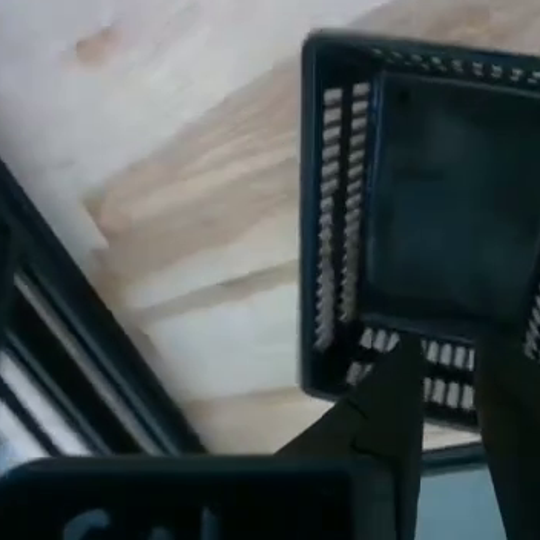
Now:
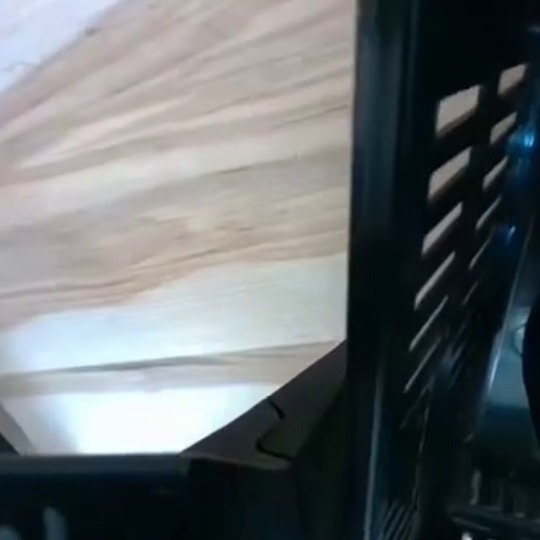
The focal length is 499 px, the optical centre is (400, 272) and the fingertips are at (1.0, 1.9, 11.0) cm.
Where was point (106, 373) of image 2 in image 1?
[215, 289]
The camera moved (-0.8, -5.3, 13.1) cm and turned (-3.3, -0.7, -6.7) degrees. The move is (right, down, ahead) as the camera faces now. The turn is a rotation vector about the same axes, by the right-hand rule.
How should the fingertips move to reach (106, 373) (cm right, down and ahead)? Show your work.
Same point in image 1: (215, 289)
Lens distortion: small
With the camera's turn undone = (215, 289) rotated by (3.3, 0.7, 6.7) degrees = (223, 239)
Parallax in y = 239 - 373 = -134 px
Pixels from centre = 239 - 272 = -33 px
Depth = (focal length * move down - pixels from centre * move ahead) / parallax = (499 * (-5.3) - (-33) * 13.1) / (-134) = (-2644.7 - (-432.3)) / (-134) = -2212.4 / (-134) = 16.5 cm
Right of the camera = (x - centre x) * depth / focal length = (106 - 400) * 16.5 / 499 = -9.7 cm
Down from the camera = (y - centre y) * depth / focal length = (373 - 272) * 16.5 / 499 = 3.3 cm
Offset = (right, down, depth) - fingertips = (-9.7, 3.3, 16.5) - (1.0, 1.9, 11.0) = (-10.7, 1.4, 5.5) cm
Is that point where the fingertips would close? no
